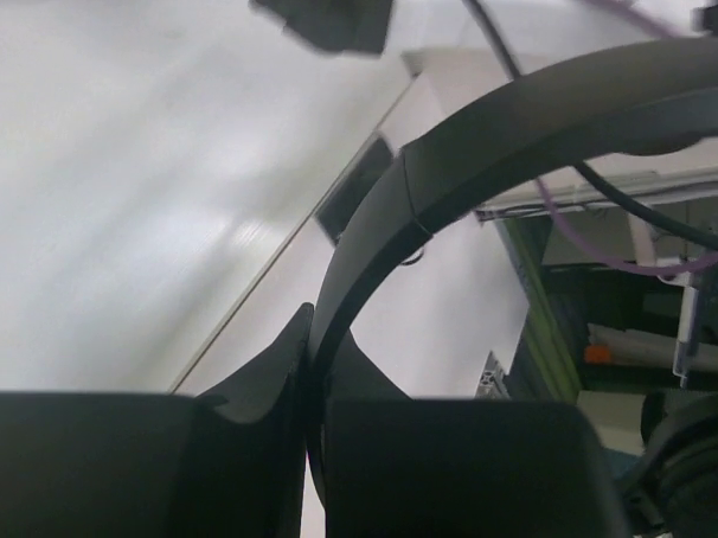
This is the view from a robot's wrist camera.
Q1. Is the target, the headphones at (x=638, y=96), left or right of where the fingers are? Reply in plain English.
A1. Relative to my fingers, the headphones at (x=638, y=96) is on my right.

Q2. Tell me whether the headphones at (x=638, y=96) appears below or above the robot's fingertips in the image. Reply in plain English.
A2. The headphones at (x=638, y=96) appears above the robot's fingertips in the image.

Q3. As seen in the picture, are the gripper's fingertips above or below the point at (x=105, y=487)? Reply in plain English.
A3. The gripper's fingertips appear above the point at (x=105, y=487) in the picture.

